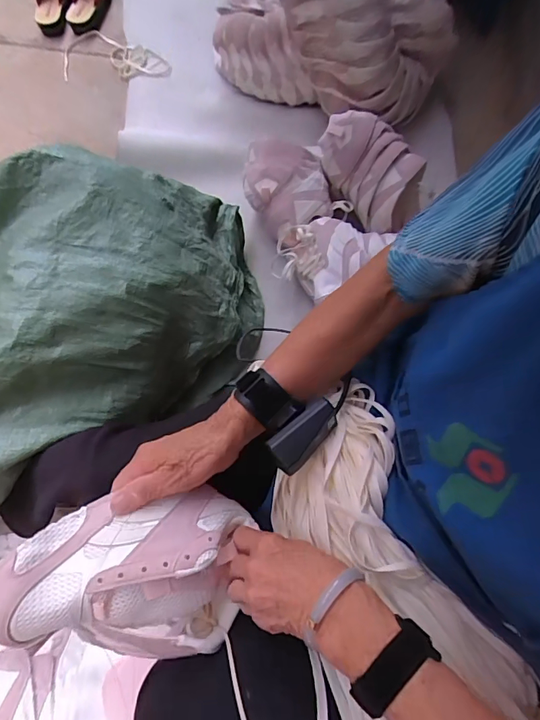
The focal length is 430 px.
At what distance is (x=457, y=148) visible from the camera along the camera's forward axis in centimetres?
112.7

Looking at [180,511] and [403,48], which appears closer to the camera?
[180,511]

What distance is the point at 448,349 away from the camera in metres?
0.311

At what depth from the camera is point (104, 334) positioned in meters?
0.614

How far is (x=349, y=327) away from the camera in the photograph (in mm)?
381

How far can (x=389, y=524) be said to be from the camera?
1.259ft

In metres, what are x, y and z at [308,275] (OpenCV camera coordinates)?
(0.075, -0.163, 0.832)

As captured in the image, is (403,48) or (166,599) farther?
(403,48)

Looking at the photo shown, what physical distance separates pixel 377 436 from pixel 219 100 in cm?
105.2

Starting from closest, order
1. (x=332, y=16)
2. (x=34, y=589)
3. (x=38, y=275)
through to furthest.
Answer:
(x=34, y=589), (x=38, y=275), (x=332, y=16)

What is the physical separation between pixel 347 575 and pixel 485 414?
0.520ft

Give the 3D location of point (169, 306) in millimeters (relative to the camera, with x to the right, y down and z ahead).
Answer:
(-157, -84, 675)

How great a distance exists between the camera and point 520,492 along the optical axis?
0.278 m

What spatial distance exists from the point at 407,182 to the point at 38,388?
28.60 inches

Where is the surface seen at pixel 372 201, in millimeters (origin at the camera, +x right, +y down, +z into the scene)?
(203, -313, 853)

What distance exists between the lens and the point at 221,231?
84.9 centimetres

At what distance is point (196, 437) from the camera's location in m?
0.373

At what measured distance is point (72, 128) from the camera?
3.607 ft

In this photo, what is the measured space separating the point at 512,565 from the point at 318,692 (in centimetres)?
19.9

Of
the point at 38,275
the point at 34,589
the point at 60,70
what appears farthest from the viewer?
the point at 60,70

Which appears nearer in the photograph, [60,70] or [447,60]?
[447,60]

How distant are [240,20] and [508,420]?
1125mm

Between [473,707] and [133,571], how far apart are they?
24.9cm
